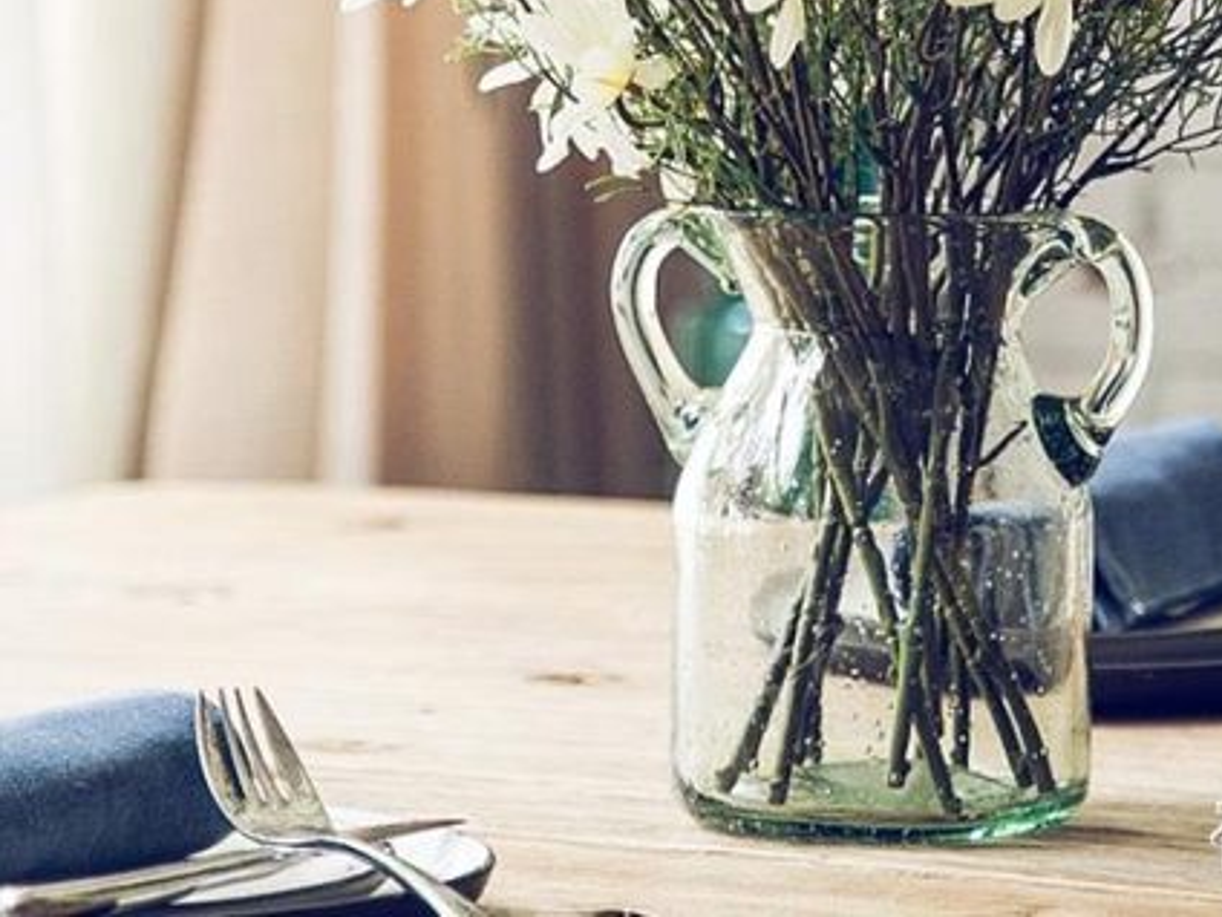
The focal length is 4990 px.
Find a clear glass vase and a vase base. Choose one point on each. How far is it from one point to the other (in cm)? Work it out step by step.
Clear glass vase: pixel (880, 520), depth: about 157.9 cm
Vase base: pixel (880, 808), depth: about 158.9 cm
Offset across the image: about 9.3 cm
Depth offset = 158.9 - 157.9 = 1.0 cm
Distance = sqrt(offset across the image^2 + depth offset^2) = sqrt(9.3^2 + 1.0^2) = 9.4 cm
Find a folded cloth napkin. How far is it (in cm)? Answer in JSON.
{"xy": [1188, 526], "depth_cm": 189.3}
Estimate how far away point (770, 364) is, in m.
1.59
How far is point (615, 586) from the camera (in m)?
2.10
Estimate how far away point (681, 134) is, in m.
1.59
